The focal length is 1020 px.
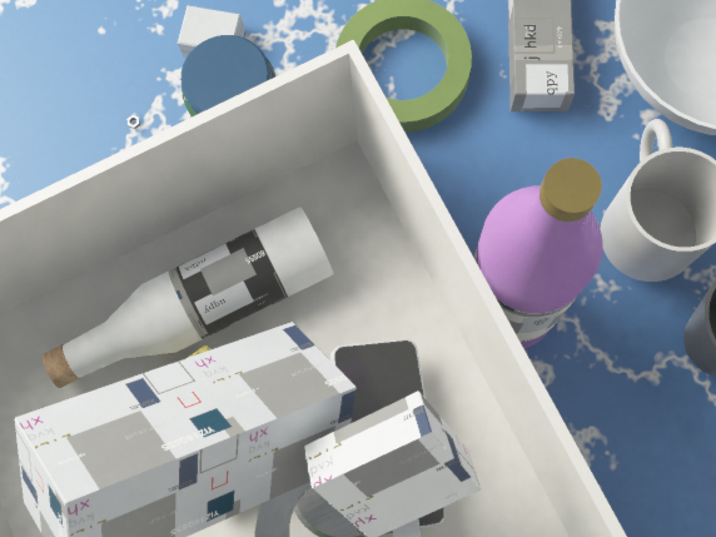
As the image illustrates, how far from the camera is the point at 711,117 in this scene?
847 mm

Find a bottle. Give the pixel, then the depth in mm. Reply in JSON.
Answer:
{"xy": [542, 247], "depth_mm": 596}

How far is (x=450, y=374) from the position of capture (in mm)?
812

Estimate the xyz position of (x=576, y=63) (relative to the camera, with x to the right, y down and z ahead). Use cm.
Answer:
(18.6, -17.4, 87.5)

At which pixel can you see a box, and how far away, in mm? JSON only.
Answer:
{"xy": [177, 448], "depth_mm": 589}

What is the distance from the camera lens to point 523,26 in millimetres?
844

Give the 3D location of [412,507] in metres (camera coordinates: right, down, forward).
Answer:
(0.035, 0.154, 0.660)

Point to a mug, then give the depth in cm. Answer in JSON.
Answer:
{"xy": [667, 209], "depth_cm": 83.7}

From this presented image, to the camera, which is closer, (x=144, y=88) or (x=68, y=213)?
(x=68, y=213)

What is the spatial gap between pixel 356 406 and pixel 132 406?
20.1cm

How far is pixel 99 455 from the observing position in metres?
0.58

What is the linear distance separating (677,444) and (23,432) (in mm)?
490

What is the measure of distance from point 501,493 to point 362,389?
0.14m

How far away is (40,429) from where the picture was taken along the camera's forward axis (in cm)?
58.9

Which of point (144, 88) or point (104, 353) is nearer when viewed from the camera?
point (104, 353)

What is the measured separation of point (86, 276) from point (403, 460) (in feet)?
1.16

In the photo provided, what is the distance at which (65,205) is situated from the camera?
2.319 feet

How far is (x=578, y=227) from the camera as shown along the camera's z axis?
570 mm

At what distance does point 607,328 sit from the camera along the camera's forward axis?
0.82 meters
